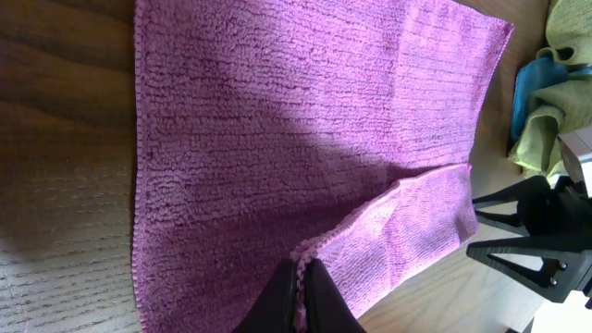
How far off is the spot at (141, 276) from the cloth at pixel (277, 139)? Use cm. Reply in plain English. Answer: I'd say 8.4 centimetres.
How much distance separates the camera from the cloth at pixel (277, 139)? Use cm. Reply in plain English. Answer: It's about 14.9 centimetres away.
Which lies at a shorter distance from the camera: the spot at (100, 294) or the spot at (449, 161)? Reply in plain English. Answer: the spot at (100, 294)
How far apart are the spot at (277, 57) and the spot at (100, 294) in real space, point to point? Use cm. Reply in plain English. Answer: Close to 12.3 centimetres.
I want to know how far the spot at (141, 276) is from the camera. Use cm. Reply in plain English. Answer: The depth is 12.2 centimetres.
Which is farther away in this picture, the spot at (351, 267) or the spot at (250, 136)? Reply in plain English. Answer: The farther one is the spot at (351, 267).
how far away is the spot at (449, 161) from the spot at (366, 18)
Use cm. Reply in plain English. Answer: Roughly 15.7 centimetres in a straight line.
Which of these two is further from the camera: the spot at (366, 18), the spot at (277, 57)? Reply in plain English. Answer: My answer is the spot at (366, 18).
